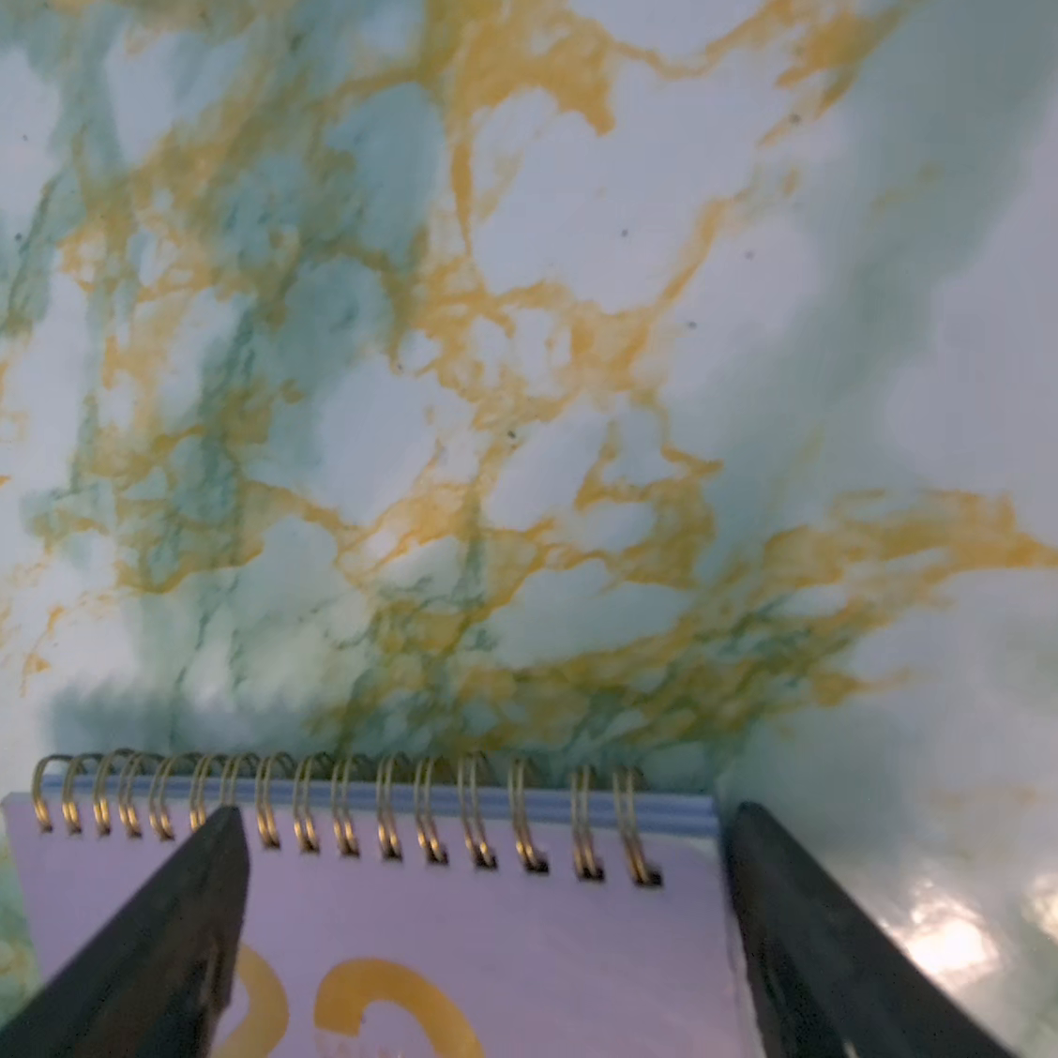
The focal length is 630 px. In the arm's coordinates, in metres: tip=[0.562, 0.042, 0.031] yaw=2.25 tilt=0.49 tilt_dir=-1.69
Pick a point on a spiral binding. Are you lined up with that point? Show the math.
Spiral binding: pixel (343, 808)
Spot straight below the gripper: (485, 821)
Error right in the image: about -0.025 m
Error up in the image: about -0.004 m
Image right, in the arm's axes = (cos(yaw), sin(yaw)) = (cos(2.25), sin(2.25)) = (-0.628, 0.778)
Image up, in the arm's axes = (-sin(yaw), cos(yaw)) = (-0.778, -0.628)
Move = error right * image right + error up * image up = -0.025 * (-0.628, 0.778) + (-0.004) * (-0.778, -0.628) = (0.019, -0.017) m
New position = tip + move = (0.562, 0.042) + (0.019, -0.017) = (0.581, 0.025) m
Distance to move = sqrt(0.019^2 + (-0.017)^2) = 0.025 m
Lined up (within 0.02 m)? 0.025 >= 0.02, so no
